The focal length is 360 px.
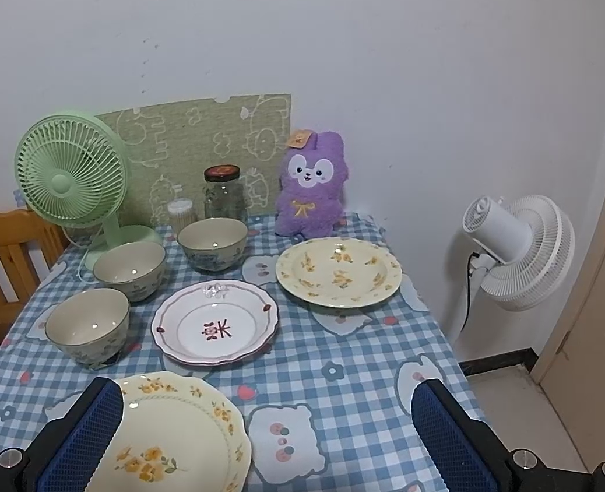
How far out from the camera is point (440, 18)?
636 millimetres

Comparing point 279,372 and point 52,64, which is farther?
point 52,64

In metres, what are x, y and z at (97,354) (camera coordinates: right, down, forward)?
(-0.252, 0.130, 0.375)

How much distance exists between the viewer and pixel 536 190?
885 mm

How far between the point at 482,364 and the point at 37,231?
1558 millimetres

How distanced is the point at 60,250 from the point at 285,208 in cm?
54.8

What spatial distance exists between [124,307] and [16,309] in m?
0.69

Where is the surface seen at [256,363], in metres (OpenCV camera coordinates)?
(-0.057, 0.150, 0.439)

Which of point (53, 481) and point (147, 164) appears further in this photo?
point (147, 164)

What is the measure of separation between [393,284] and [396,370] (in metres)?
0.15

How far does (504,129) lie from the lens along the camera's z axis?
784mm

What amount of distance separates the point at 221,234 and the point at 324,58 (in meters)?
0.41

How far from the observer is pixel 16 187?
0.66 metres

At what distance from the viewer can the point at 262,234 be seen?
2.432ft

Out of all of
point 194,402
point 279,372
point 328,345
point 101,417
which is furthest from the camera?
point 328,345

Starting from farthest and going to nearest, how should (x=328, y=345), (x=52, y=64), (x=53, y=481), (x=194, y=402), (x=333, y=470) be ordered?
(x=52, y=64) > (x=328, y=345) > (x=194, y=402) > (x=333, y=470) > (x=53, y=481)

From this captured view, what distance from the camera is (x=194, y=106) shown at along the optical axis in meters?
0.67

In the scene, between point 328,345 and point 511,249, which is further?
point 511,249

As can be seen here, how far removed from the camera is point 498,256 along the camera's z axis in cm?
74.0

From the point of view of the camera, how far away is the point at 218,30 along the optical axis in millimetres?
601

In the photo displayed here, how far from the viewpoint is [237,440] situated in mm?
312

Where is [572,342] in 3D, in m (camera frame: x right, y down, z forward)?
(1.028, 0.324, 1.035)

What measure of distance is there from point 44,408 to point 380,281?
0.53 metres
